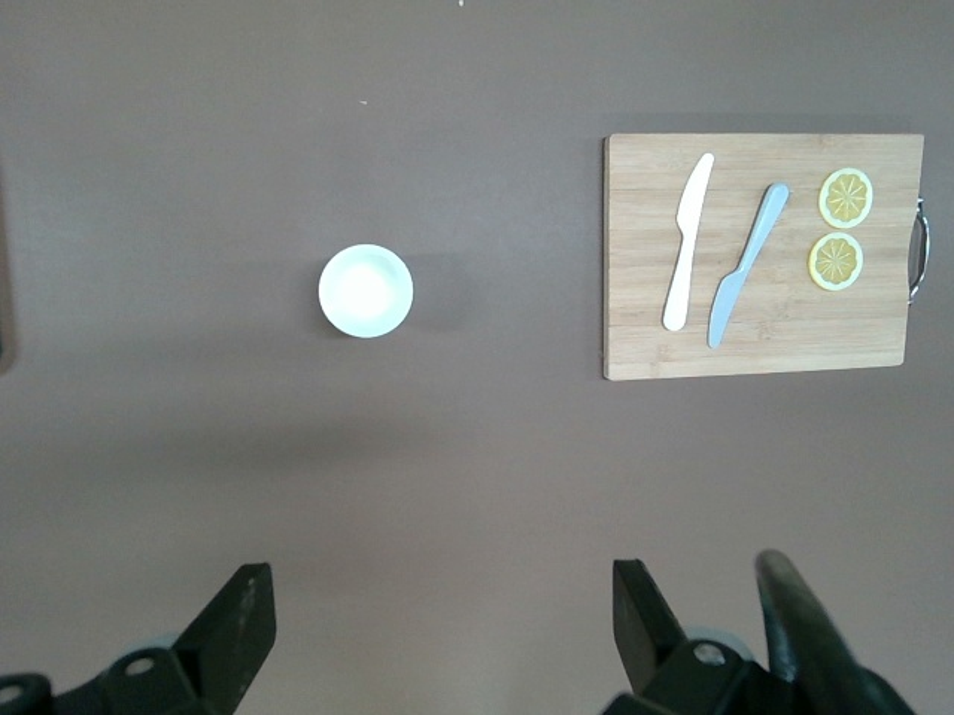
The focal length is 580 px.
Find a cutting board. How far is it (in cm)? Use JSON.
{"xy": [790, 326], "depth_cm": 59.4}
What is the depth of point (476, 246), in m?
0.56
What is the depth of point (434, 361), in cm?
56.9
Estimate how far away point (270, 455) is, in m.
0.56
